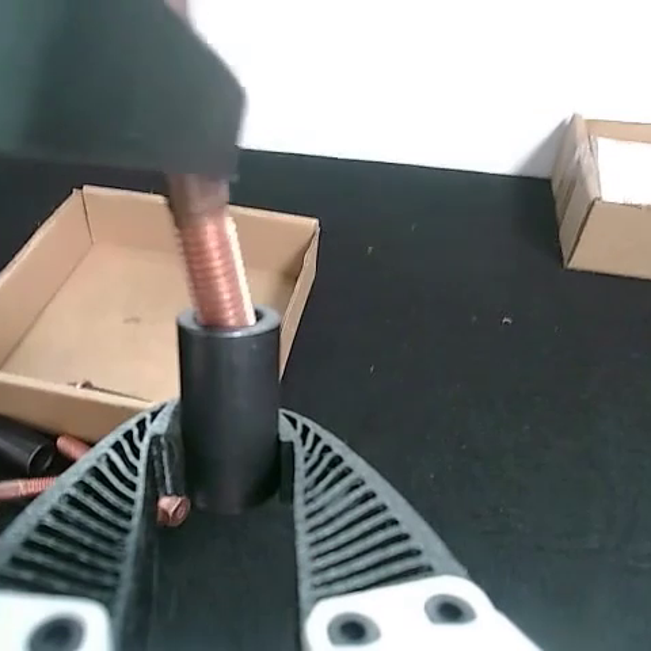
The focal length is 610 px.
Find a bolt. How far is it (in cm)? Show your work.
Position in the image: (212, 266)
Edge pixels: (183, 256), (238, 245)
Size in pixels = sqrt((238 - 183)**2 + (256 - 245)**2) = 56 px
Real size ~ 1.0 cm
Depth = focal length * real size / size in pixels = 610 * 1.0 / 56 = 10.9 cm
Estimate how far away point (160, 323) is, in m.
0.37
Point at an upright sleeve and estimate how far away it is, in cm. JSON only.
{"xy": [224, 402], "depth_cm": 11.3}
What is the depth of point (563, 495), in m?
0.28
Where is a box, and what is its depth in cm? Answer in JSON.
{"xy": [128, 305], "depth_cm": 37.8}
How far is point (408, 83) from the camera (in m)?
0.47
